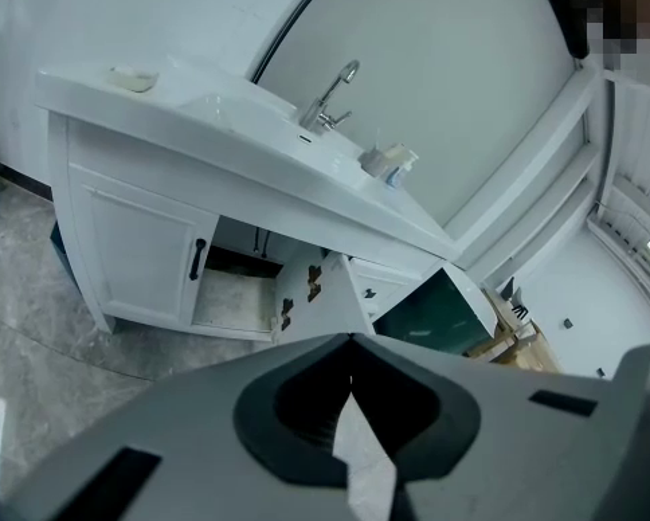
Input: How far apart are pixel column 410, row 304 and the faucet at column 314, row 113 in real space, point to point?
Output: Roughly 98.5 cm
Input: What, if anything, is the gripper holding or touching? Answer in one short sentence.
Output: A pale, pointed strip shows at the gripper's dark opening, but it's unclear whether it is being held.
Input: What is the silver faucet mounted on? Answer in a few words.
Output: The white sink countertop
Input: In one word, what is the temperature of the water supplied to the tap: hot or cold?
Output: It can't be told from the photo, as water temperature isn't visible.
